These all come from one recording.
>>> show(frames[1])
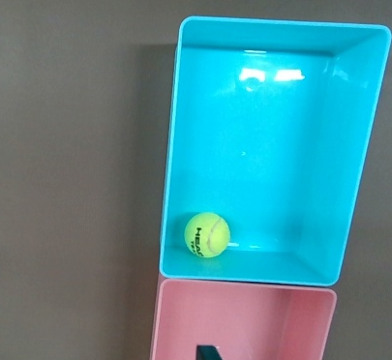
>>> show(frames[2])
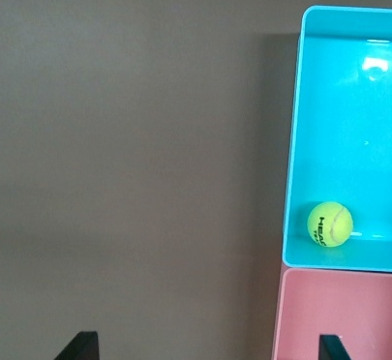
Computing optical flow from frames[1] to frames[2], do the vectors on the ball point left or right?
Right.
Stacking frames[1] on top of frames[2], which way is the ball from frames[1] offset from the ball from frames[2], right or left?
Left.
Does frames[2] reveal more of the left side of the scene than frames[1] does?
Yes.
